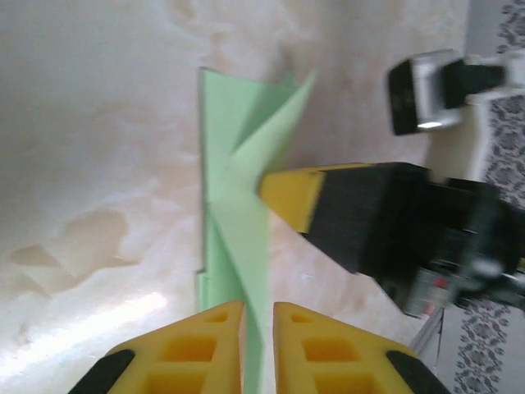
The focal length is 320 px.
Q1. gap between jaw tips and the green paper near x=235, y=222 in centimetres? Format: JSON
A1. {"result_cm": 9}

